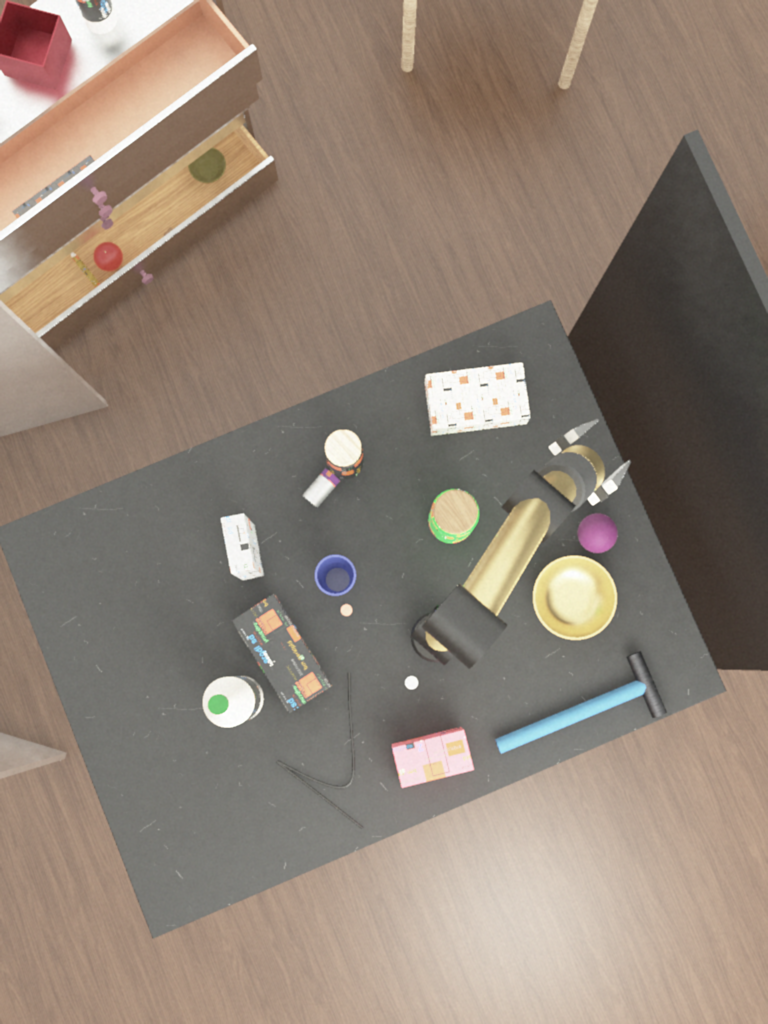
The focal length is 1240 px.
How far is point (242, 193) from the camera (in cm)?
286.4
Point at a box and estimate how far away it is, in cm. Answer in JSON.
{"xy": [432, 757], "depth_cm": 200.8}
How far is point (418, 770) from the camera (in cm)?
200.6
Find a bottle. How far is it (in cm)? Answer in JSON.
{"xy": [232, 700], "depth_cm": 185.7}
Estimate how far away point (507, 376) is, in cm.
211.0
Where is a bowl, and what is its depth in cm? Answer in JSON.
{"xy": [574, 597], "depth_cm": 212.0}
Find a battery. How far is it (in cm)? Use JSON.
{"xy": [321, 488], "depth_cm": 211.2}
